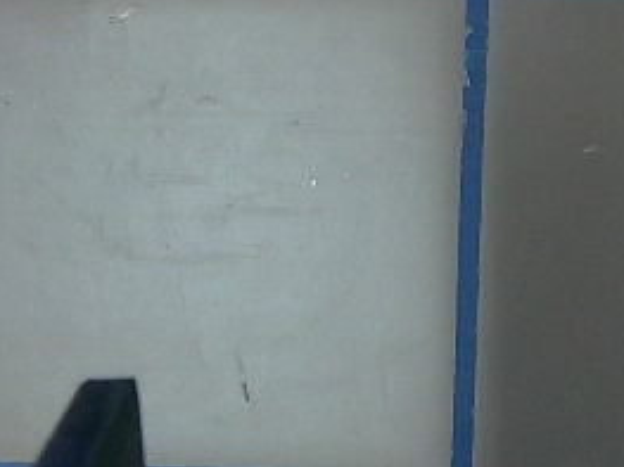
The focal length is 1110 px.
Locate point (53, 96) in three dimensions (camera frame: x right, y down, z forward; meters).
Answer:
(-0.115, -0.062, 0.499)

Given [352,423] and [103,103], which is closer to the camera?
[103,103]

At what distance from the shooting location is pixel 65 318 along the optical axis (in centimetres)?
53.2

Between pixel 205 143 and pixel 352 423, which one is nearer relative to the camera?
pixel 205 143

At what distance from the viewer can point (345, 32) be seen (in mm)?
477

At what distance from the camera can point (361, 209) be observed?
0.500 m

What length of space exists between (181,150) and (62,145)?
5.4cm

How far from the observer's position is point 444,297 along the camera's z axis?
20.04 inches

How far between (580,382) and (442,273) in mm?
83

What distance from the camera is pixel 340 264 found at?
0.509 metres

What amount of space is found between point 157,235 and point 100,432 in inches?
15.21

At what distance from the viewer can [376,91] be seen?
1.585 ft

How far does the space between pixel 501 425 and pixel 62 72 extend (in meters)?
0.258

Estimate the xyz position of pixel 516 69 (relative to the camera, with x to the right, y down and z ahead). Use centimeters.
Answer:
(8.9, -7.1, 47.4)

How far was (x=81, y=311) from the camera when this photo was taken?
1.738ft

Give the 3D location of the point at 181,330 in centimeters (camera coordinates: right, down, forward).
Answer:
(-6.0, 4.4, 52.7)

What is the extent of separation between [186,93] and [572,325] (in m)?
0.204

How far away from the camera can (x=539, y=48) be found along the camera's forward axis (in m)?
0.469

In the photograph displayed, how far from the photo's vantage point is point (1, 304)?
0.533 m

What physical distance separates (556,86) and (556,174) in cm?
4.0

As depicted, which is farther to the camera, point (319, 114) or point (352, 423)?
point (352, 423)
